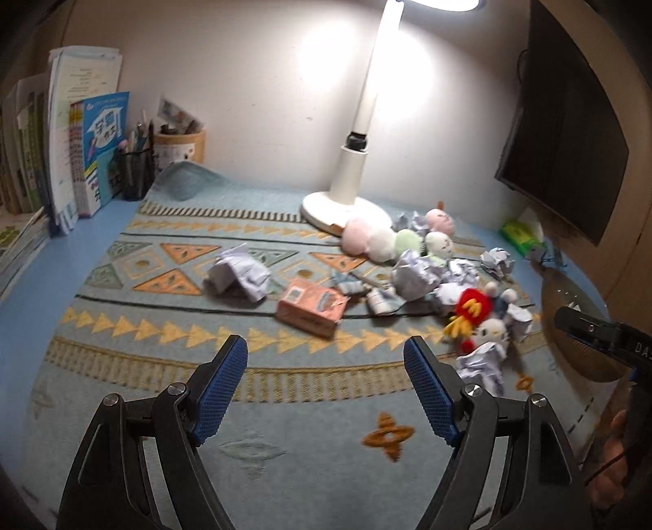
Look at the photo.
[request] Which is farther away in this picture, the pen holder at pixel (137, 171) or the pink carton at pixel (312, 306)?
[reply] the pen holder
[request] Test: the pink carton at pixel (312, 306) width greater than 0.12 m?
[reply] nope
[request] I want to know how far the crumpled paper ball at pixel (238, 273) is from the camera. I need it in m.
[reply] 0.221 m
